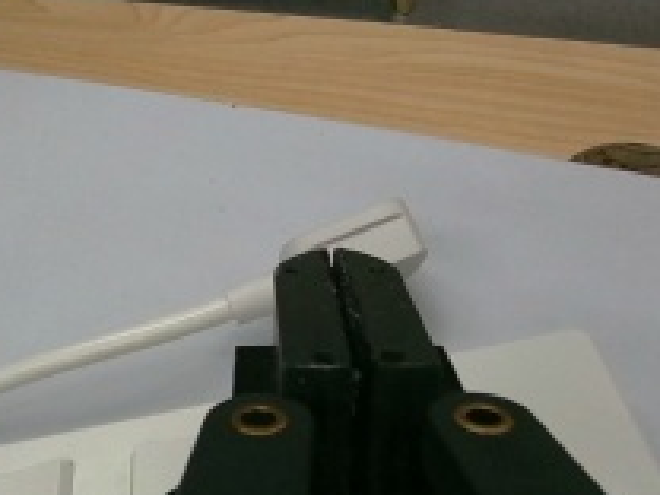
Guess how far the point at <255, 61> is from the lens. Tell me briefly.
33.8 centimeters.
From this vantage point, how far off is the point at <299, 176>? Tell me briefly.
I'd estimate 24.4 centimeters.
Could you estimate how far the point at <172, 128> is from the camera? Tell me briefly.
27.4 centimeters, roughly.
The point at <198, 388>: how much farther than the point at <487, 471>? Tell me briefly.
Just about 13.0 centimeters.
